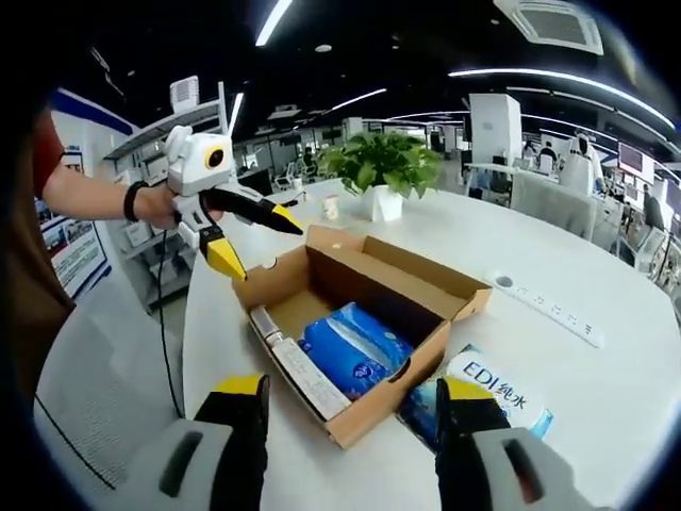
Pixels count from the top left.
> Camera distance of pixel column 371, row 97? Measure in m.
~4.421 m
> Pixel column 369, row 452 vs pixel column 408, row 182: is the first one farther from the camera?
no
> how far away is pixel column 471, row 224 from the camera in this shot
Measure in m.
~0.649 m
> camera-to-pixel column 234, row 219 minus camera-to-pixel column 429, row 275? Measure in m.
~0.692 m
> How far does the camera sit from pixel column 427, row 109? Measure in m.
~4.642 m
